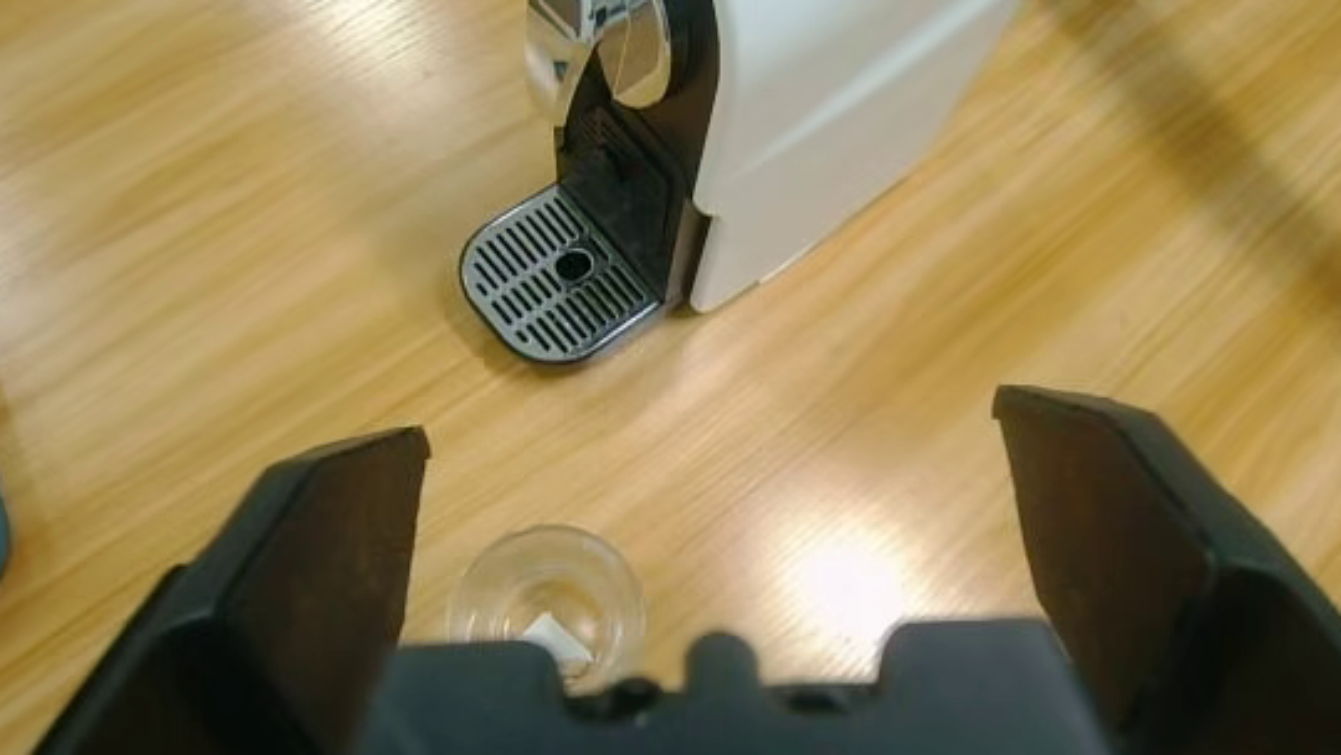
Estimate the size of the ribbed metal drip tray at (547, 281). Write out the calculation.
Real span ≈ 8.4 cm
Opposite edges: (496, 219), (603, 346)
Span in pixels = √((603 - 496)² + (346 - 219)²) = 166 px
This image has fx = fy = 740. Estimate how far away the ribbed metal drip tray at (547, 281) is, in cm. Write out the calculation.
Distance from the camera = focal length × real span / span in pixels = 740 × 8.4 / 166 = 37.4 cm
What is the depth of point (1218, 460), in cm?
43.2
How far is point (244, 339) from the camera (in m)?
0.355
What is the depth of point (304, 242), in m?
0.372
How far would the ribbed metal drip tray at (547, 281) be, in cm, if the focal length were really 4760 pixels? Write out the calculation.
Distance from the camera = focal length × real span / span in pixels = 4760 × 8.4 / 166 = 240.9 cm
